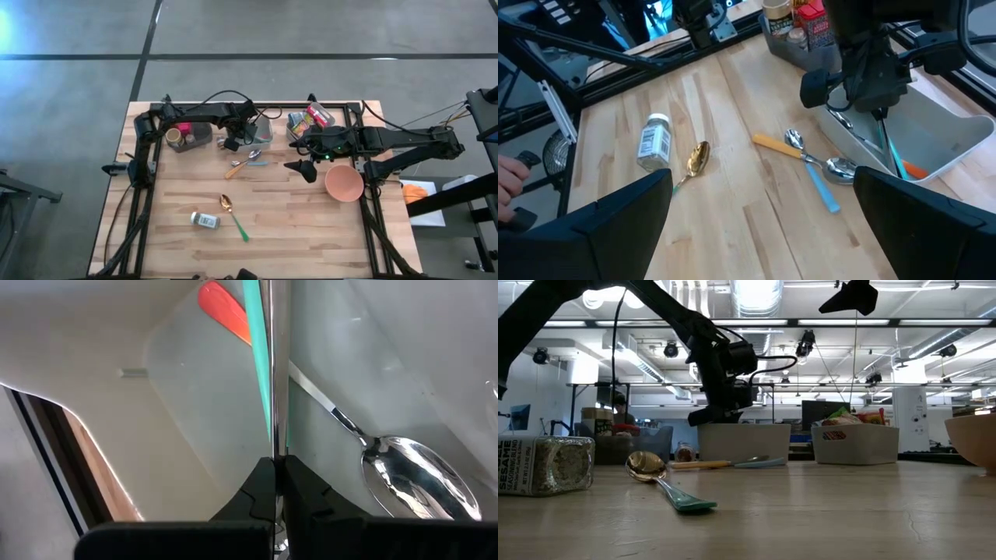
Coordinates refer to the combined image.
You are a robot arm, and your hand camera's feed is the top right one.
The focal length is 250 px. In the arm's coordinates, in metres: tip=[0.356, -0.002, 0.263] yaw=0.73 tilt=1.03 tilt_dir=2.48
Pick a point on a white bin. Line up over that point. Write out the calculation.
White bin: at (938, 133)
Where the gripper would land: (818, 277)
Error right in the image ≈ 0.200 m
Error up in the image ≈ 0.174 m
Image right, in the arm's axes = (cos(yaw), sin(yaw)) = (cos(0.73), sin(0.73)) = (0.745, 0.667)
Image up, in the arm's axes = (-sin(yaw), cos(yaw)) = (-0.667, 0.745)
Move = error right * image right + error up * image up = 0.200 * (0.745, 0.667) + 0.174 * (-0.667, 0.745) = (0.033, 0.263) m
Target = tip + move = (0.356, -0.002) + (0.033, 0.263) = (0.389, 0.261) m
Distance to move = sqrt(0.033^2 + 0.263^2) = 0.265 m
Lined up already (within 0.02 m)? 0.265 >= 0.02, so no
